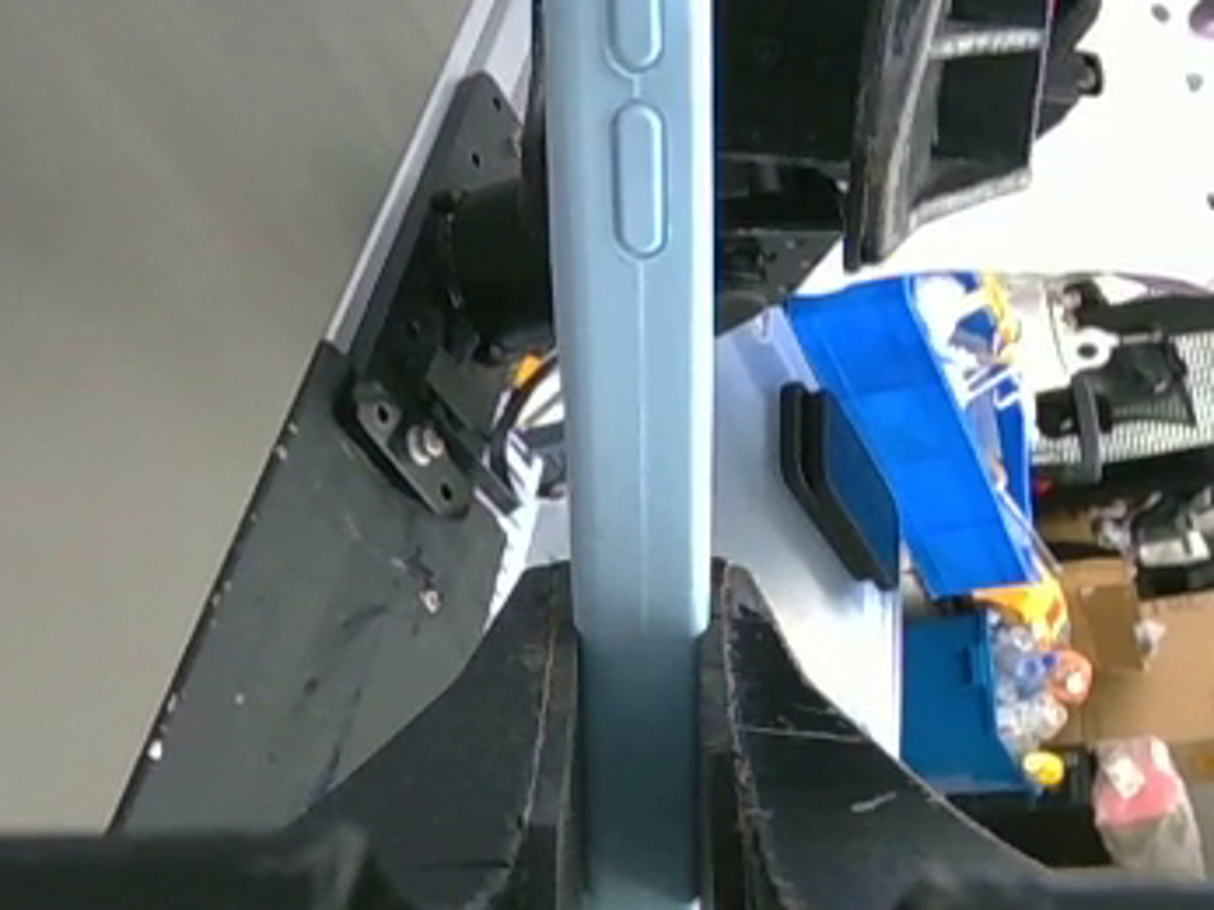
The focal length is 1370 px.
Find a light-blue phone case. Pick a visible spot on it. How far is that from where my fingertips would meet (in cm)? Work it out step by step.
Where the fingertips would meet: pixel (646, 598), depth ≈ 14.9 cm
Light-blue phone case: pixel (627, 1), depth ≈ 10.0 cm
Forward = object depth − fingertip depth = 10.0 − 14.9 = -4.9 cm
Right of the fingertips ≈ -0.2 cm
Down from the fingertips ≈ -5.0 cm
Straight-line distance = √(forward² + right² + down²) = √((-4.9)² + (-0.2)² + (-5.0)²) = 7.0 cm
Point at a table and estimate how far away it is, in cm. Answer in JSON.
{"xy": [26, 491], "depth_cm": 32.5}
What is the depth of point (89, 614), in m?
0.334
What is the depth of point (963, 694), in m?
2.891
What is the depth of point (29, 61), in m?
0.353
